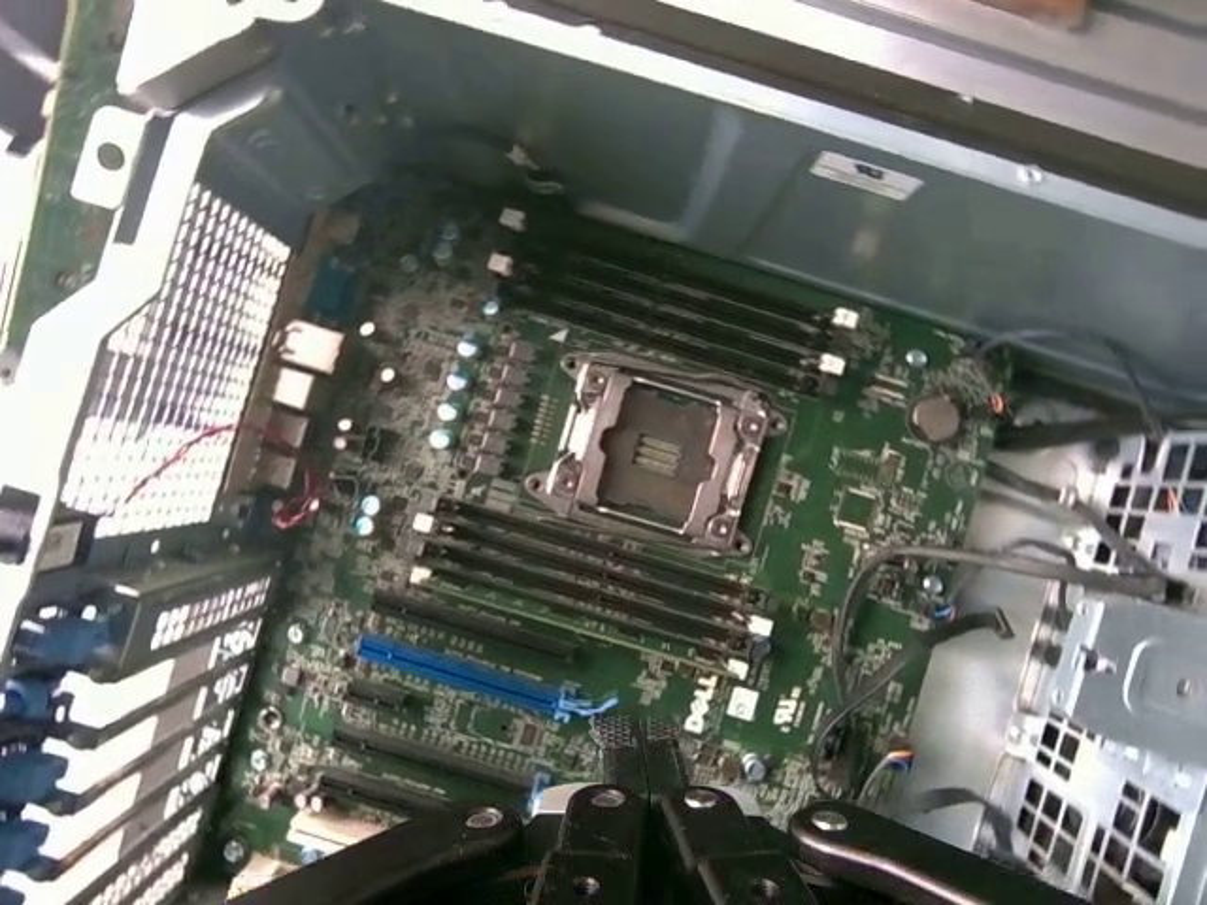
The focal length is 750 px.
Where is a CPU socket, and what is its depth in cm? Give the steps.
Location: (661, 444)
Opposite edges: (564, 426), (750, 478)
Span in the image = sqrt((750 - 564)^2 + (478 - 426)^2) = 193 px
Actual span: about 8.4 cm
Distance from the camera = focal length * actual span / span in the image = 750 * 8.4 / 193 = 32.6 cm
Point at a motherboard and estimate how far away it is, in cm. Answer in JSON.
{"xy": [617, 457], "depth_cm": 32.8}
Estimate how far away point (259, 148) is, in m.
0.22
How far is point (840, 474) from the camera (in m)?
0.33
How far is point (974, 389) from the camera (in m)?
0.33
